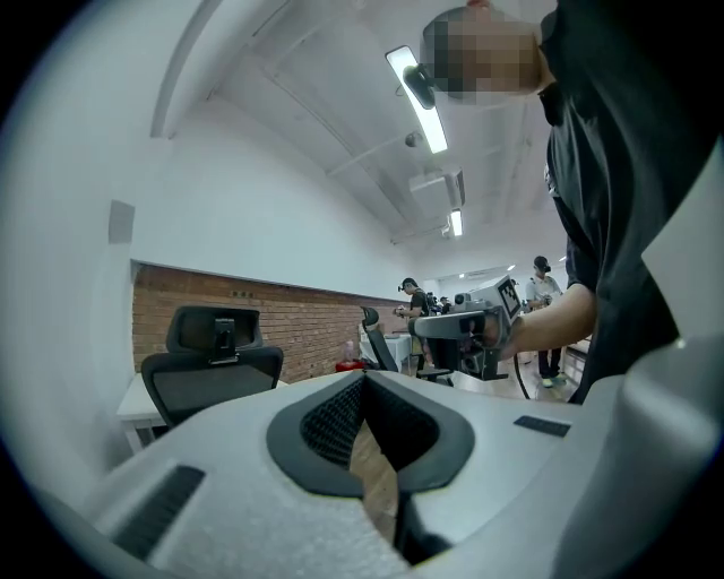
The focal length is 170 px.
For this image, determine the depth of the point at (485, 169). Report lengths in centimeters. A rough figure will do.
238 centimeters.
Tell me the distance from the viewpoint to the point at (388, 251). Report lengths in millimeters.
3814 millimeters.
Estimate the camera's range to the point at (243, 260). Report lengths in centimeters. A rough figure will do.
119 centimeters.
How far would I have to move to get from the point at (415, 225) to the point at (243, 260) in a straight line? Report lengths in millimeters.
3749 millimeters.
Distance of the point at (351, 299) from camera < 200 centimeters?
No.
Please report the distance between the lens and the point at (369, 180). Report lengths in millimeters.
2517 millimeters.
